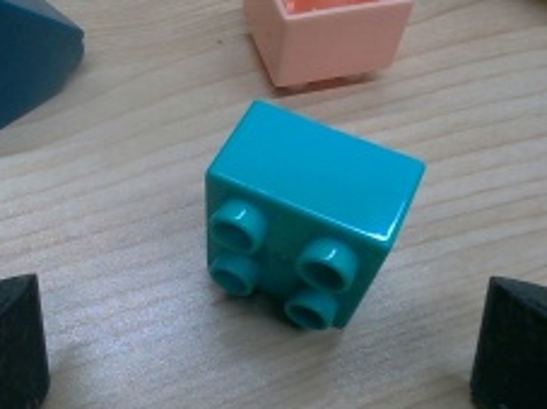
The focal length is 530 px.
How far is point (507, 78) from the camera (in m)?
0.141
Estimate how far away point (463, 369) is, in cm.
10.3
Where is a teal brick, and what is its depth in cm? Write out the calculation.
Location: (312, 227)
Edge pixels: (205, 181), (386, 254)
Size in pixels = √((386 − 205)² + (254 − 181)²) = 195 px
True size ≈ 3.1 cm
Distance from the camera = focal length × true size ÷ size in pixels = 530 × 3.1 ÷ 195 = 8.4 cm
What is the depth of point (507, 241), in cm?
11.7
